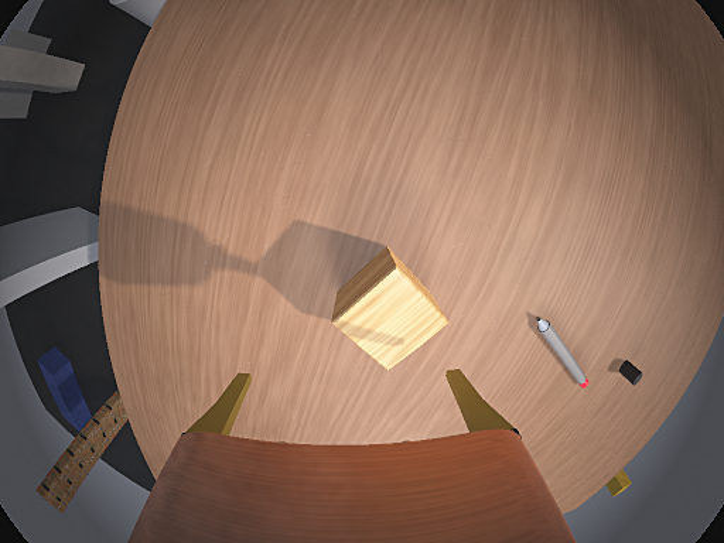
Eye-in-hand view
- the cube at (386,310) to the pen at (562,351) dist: 0.172 meters
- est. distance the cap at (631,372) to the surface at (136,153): 0.529 meters
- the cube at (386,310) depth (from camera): 0.125 meters
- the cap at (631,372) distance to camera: 0.185 meters
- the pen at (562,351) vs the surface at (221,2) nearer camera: The surface at (221,2)
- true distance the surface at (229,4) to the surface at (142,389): 0.359 meters
